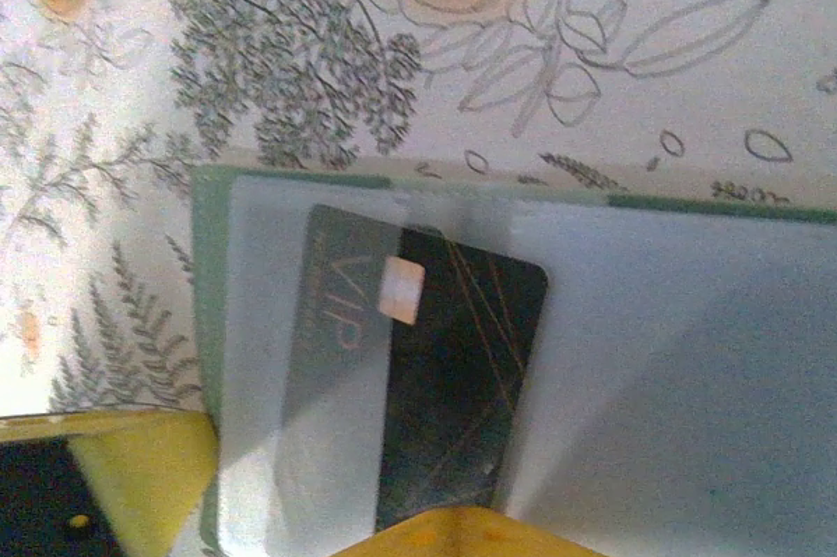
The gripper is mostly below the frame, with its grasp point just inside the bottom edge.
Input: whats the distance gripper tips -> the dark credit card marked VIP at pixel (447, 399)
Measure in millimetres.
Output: Around 24 millimetres.
